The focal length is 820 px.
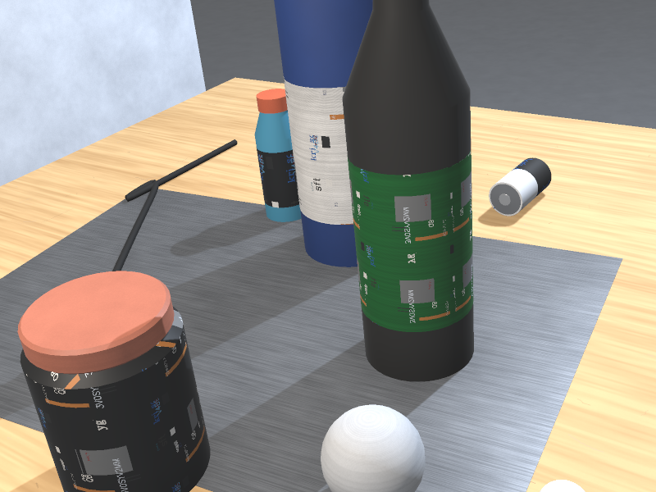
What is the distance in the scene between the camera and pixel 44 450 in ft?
1.717

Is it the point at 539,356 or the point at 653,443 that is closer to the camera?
the point at 653,443

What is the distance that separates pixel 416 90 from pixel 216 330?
0.262 meters

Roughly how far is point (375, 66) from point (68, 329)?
0.218 metres

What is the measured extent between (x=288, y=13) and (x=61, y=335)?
302 millimetres

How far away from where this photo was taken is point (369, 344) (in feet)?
1.835

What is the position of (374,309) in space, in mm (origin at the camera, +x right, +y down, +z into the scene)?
(30, 41, 536)

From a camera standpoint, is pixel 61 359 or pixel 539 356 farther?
pixel 539 356

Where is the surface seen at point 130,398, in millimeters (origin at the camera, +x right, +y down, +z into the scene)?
(-101, 78, 422)

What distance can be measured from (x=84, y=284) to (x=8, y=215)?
434 millimetres

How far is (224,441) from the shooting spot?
1.686ft

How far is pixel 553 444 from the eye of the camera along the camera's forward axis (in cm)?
48.4

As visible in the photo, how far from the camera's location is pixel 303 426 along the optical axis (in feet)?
1.702

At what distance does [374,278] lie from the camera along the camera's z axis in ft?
1.713

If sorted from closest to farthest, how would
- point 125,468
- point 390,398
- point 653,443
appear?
1. point 125,468
2. point 653,443
3. point 390,398

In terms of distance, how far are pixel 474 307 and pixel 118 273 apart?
274mm

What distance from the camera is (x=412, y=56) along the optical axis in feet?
1.493

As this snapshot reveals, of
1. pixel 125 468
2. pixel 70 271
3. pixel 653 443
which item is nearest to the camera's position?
pixel 125 468

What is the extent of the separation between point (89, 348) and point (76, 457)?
2.75 inches

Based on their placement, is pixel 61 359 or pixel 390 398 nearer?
pixel 61 359

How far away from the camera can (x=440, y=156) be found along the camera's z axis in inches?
18.64

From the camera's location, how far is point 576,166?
822 millimetres

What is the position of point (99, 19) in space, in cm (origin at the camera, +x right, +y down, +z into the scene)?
(-29.9, -29.7, 107.9)
